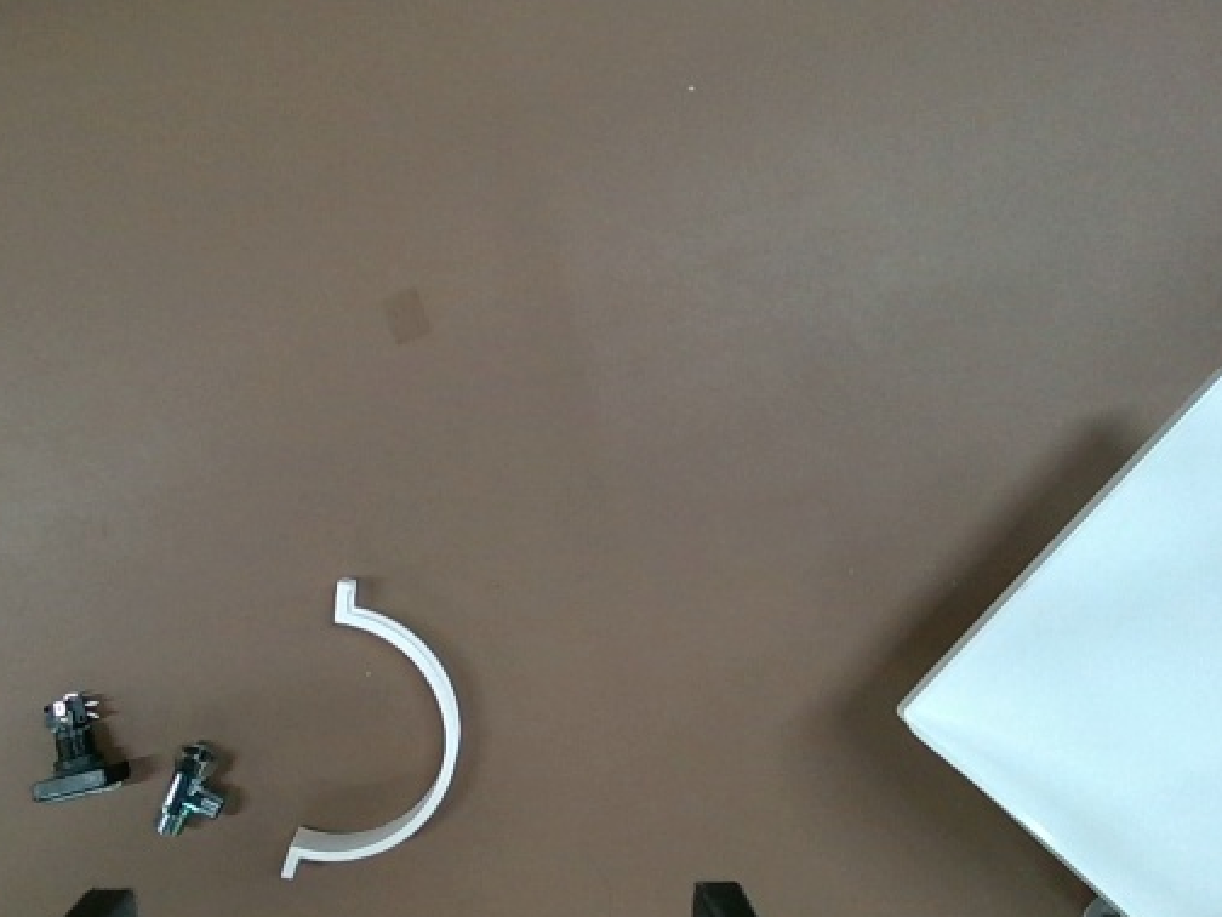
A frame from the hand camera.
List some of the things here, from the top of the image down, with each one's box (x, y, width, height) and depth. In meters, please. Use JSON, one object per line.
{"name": "white curved plastic part", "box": [281, 577, 180, 301], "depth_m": 0.601}
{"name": "small black metal connector", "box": [32, 691, 99, 112], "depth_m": 0.599}
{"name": "small black metal connector", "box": [158, 742, 67, 95], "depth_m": 0.600}

